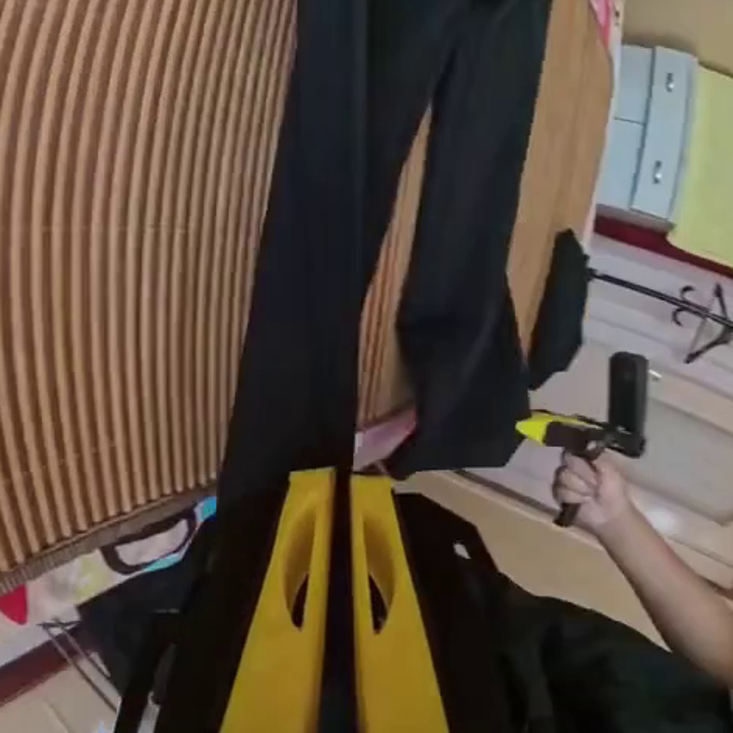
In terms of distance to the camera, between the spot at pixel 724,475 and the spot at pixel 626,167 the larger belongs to the spot at pixel 724,475.
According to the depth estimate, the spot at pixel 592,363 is 2.65 m from the camera.
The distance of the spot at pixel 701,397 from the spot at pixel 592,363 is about 0.72 m.
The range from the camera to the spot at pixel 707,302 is 2.07 m.
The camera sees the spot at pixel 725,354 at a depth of 2.11 m.
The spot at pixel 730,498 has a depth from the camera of 2.21 m.
